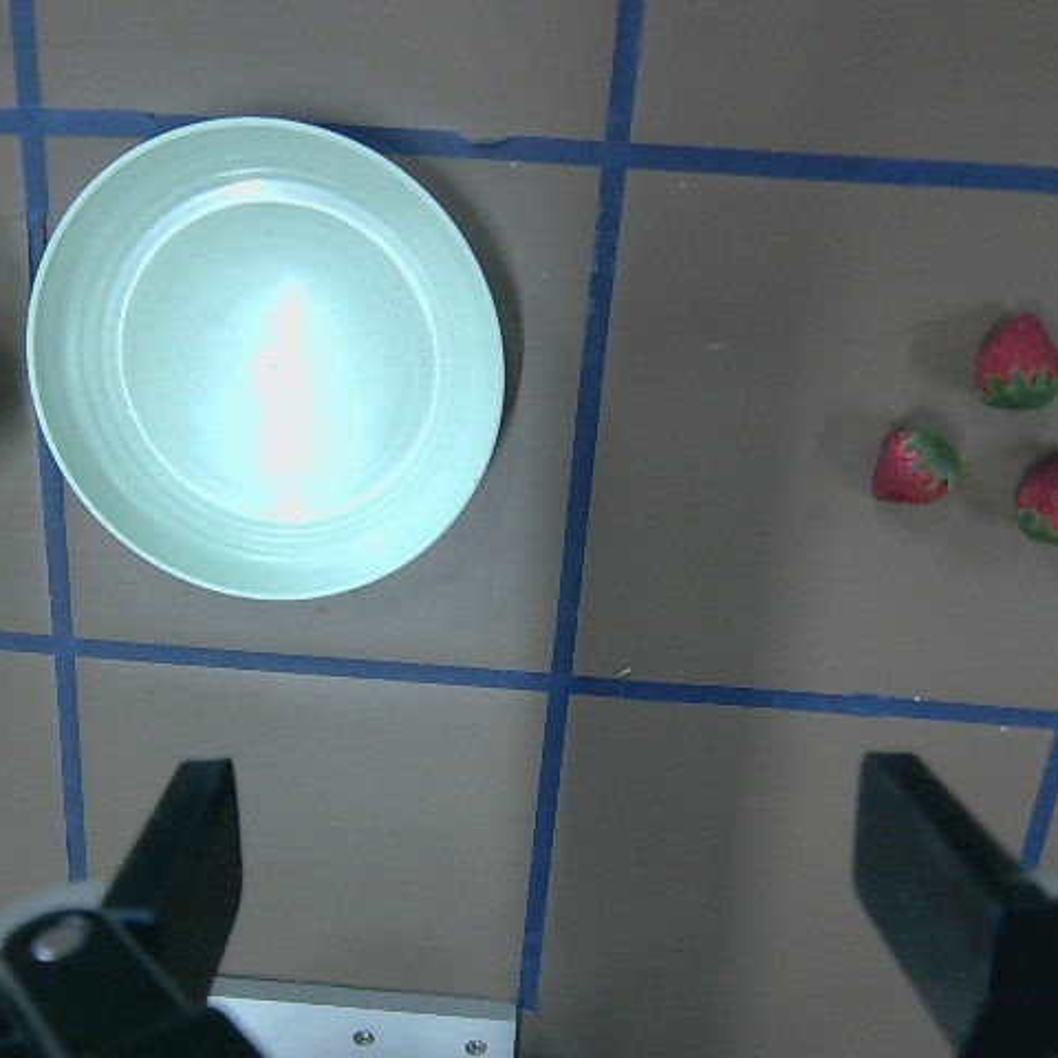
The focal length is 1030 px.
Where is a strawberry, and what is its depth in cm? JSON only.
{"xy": [1019, 364], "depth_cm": 40.3}
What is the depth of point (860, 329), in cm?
42.7
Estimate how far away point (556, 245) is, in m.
0.42
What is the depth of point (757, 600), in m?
0.47
